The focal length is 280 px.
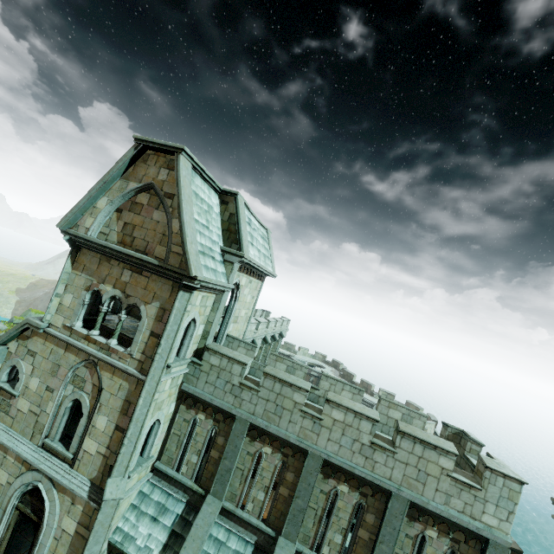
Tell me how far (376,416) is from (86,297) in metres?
12.5

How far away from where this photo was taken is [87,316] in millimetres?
13234

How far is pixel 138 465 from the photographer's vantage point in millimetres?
11164

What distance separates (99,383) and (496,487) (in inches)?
580

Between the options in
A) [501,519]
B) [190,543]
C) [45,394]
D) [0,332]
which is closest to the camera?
[501,519]

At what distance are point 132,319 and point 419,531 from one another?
1681cm

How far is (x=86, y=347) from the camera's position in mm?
10977

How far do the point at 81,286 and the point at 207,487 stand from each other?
32.7 feet

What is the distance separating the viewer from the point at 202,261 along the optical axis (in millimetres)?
10922

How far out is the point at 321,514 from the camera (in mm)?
10672

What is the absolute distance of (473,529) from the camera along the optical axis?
938 centimetres

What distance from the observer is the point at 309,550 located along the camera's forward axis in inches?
414

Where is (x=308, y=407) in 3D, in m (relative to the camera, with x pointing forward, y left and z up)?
(11.37, -1.30, -5.35)

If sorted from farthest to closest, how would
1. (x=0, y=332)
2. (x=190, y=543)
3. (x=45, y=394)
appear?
(x=0, y=332) > (x=45, y=394) > (x=190, y=543)

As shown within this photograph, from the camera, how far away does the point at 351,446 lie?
34.7 ft

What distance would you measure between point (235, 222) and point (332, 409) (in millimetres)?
9278

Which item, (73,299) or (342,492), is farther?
(73,299)

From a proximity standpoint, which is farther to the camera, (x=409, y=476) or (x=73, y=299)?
(x=73, y=299)

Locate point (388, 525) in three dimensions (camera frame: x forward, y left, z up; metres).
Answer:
(9.94, -3.99, -8.90)

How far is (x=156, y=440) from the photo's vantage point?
1190 centimetres

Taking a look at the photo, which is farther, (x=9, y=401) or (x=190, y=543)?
(x=9, y=401)

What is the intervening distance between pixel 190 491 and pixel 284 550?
4.39 meters

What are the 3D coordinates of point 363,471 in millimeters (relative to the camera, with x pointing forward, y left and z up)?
(10352, -3219, -7262)
